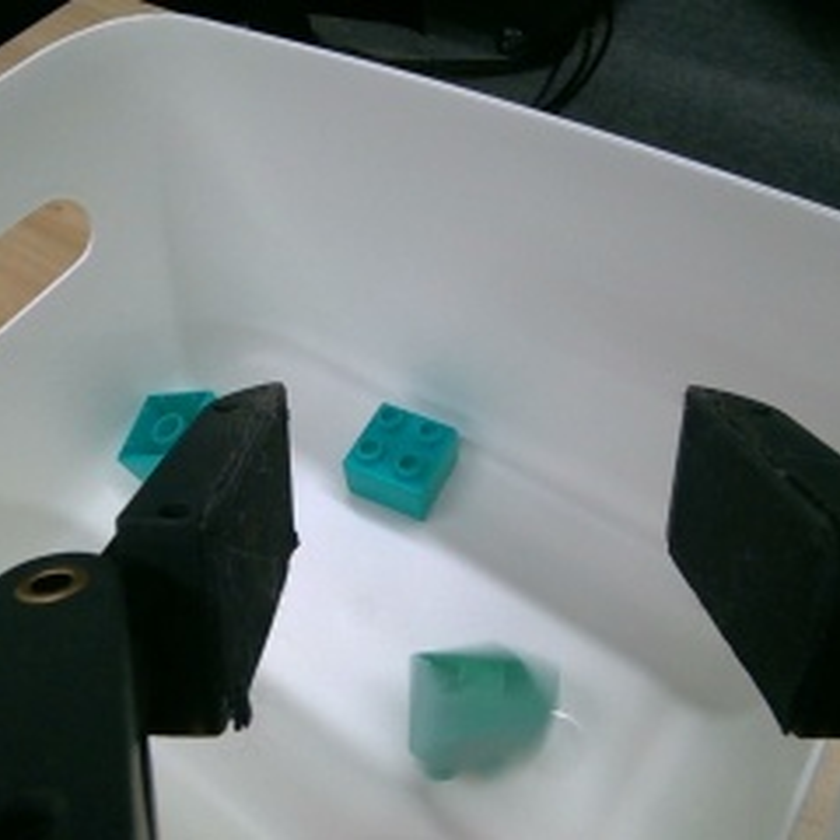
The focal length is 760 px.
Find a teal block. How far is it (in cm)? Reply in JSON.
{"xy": [404, 449], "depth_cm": 27.5}
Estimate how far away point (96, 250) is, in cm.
25.7
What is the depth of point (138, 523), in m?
0.070
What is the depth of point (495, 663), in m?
0.242
